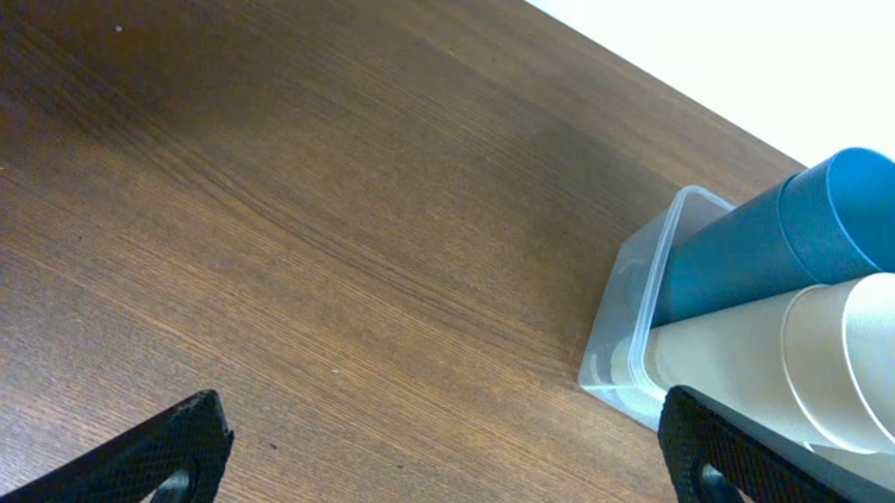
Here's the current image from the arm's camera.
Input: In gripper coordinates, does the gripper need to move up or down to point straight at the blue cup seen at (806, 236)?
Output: down
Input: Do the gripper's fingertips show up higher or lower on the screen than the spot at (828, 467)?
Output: higher
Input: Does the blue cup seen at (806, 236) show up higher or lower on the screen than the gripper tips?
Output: higher
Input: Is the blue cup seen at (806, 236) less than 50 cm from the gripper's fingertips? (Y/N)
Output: Y
